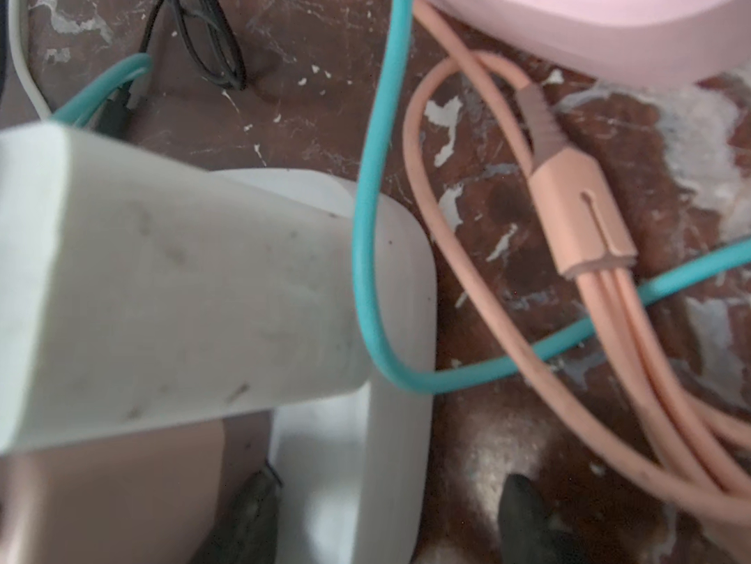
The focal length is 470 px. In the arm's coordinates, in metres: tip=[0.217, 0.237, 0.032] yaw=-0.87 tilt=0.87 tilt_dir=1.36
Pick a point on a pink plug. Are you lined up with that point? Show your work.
Pink plug: pixel (93, 514)
Spot straight below the gripper: (377, 493)
Gap right in the image ≈ -0.017 m
Gap up in the image ≈ 0.006 m, after correcting for the viewing angle (in raw pixels, the point is below the landing spot)
Image right, in the arm's axes = (cos(yaw), sin(yaw)) = (cos(-0.87), sin(-0.87)) = (0.645, -0.764)
Image up, in the arm's axes = (-sin(yaw), cos(yaw)) = (0.764, 0.645)
Move = gap right · image right + gap up · image up = -0.017 · (0.645, -0.764) + 0.006 · (0.764, 0.645) = (-0.006, 0.017) m
Target = tip + move = (0.217, 0.237) + (-0.006, 0.017) = (0.211, 0.254) m
Length of the move = √((-0.006)² + 0.017²) = 0.018 m
Lined up (within 0.02 m)? 0.018 < 0.02, so yes
